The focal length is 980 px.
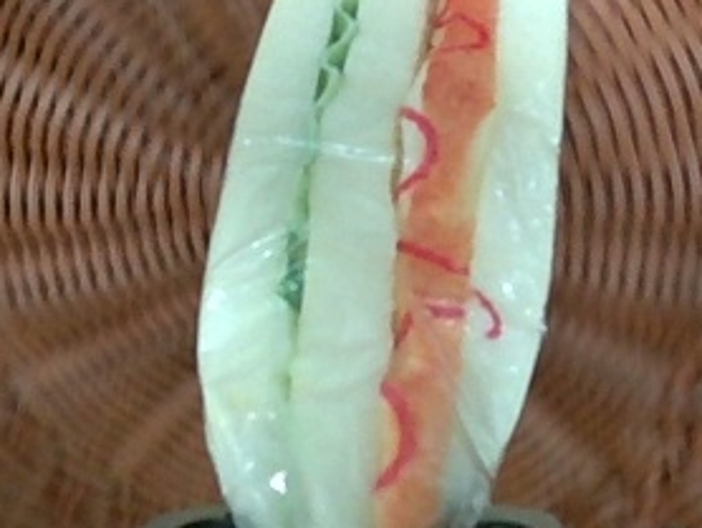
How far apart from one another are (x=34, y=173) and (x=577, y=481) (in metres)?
0.17

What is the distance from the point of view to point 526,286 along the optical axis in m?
0.13

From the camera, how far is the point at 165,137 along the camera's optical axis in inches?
10.13

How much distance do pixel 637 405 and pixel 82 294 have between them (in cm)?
15.2

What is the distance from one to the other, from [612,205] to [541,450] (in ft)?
0.24

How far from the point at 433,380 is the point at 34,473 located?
0.19 meters

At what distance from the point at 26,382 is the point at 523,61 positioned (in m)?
0.19

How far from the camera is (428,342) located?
125 mm

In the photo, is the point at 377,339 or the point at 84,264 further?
the point at 84,264

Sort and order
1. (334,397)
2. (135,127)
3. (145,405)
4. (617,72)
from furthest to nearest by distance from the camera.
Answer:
(145,405) > (135,127) > (617,72) > (334,397)

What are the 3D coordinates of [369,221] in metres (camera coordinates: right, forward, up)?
(0.003, 0.132, 0.006)

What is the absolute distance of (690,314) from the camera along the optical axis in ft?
0.83

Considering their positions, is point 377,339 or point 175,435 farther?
point 175,435

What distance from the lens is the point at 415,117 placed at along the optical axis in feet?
0.45

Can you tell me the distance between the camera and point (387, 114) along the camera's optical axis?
138mm

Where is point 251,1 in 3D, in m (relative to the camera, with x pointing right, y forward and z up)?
(-0.025, 0.241, 0.065)

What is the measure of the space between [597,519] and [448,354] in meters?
0.17

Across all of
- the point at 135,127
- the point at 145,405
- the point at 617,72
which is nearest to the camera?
the point at 617,72

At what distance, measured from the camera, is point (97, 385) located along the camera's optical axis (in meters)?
0.28

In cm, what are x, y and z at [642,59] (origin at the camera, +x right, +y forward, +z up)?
(7.1, 22.8, 4.9)

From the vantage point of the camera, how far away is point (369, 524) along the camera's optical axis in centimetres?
12.0

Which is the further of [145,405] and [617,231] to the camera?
[145,405]

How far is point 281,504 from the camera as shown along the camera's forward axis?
0.12m
